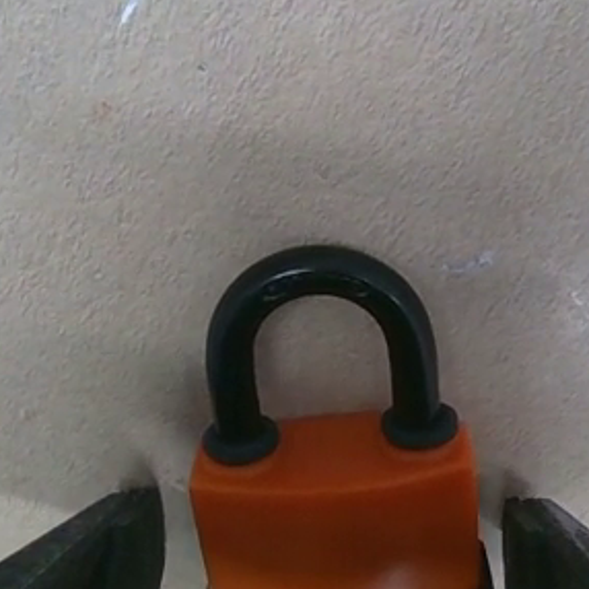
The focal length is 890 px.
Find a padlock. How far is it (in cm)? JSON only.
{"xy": [336, 493], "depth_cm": 12.5}
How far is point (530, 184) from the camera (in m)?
0.120
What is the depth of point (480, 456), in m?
0.146
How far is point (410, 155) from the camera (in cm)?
11.7
